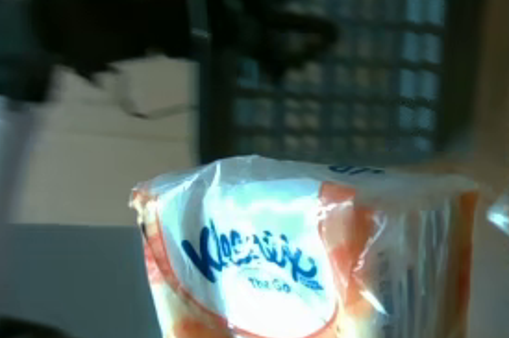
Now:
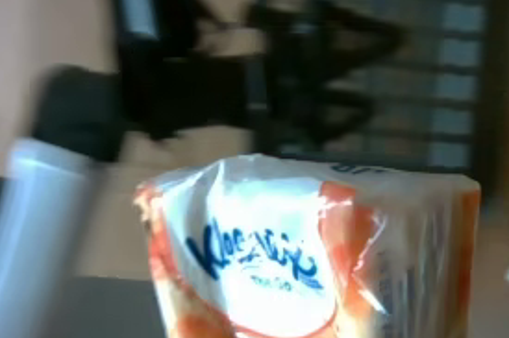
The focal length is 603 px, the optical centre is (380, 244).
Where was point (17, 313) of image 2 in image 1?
out of view
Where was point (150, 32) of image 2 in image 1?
out of view
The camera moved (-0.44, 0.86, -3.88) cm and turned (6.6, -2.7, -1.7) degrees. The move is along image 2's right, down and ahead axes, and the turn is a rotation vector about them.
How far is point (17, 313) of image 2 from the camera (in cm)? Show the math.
Match in image 1: out of view, so can't triangulate
Depth by eye ≈ 44.8 cm
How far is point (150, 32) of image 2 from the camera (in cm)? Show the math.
Match in image 1: out of view, so can't triangulate
Depth by eye ≈ 43.1 cm
